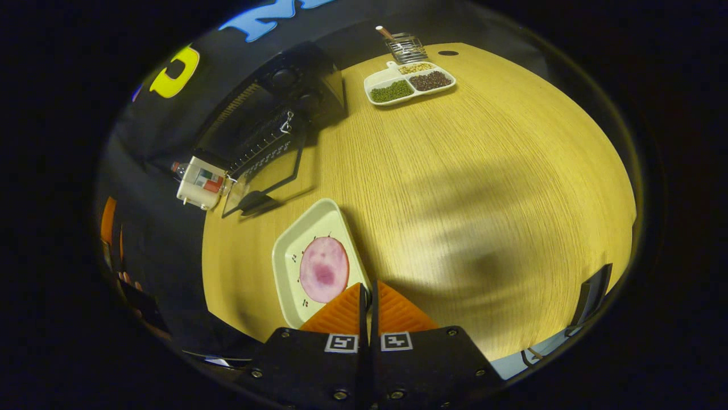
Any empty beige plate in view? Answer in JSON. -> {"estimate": false}
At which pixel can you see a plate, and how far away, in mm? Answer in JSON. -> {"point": [286, 256], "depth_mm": 230}
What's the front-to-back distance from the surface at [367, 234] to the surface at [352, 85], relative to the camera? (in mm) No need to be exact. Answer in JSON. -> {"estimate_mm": 134}
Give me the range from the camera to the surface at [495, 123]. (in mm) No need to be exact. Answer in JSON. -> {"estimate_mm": 157}
